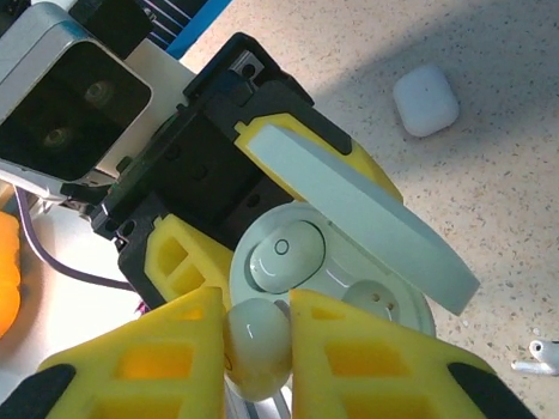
Okay, and how long is the earbud at (291, 254), in millimetres? Number only.
22
Find the true width of the earbud at (291, 254). (Unit: millimetres) Number only.
15
Give me the range from the camera to the earbud at (291, 254). (Unit: millimetres) Number only.
121
